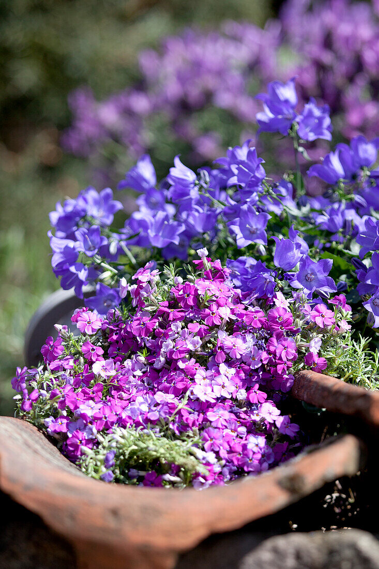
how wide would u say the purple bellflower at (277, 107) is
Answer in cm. 3.5
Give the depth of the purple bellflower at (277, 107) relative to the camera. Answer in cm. 55.3
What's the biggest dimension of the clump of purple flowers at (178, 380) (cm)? 22.8
